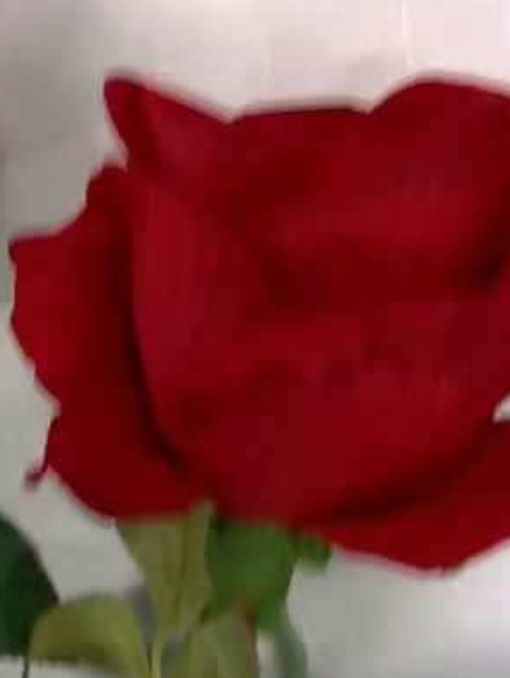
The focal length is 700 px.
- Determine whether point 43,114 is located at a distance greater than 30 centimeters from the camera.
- No
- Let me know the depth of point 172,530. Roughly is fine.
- 15 centimeters
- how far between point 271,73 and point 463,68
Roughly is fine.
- 3 centimeters
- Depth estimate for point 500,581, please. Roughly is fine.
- 14 centimeters
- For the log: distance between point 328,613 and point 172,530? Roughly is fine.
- 4 centimeters
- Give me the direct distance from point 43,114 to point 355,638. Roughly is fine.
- 13 centimeters
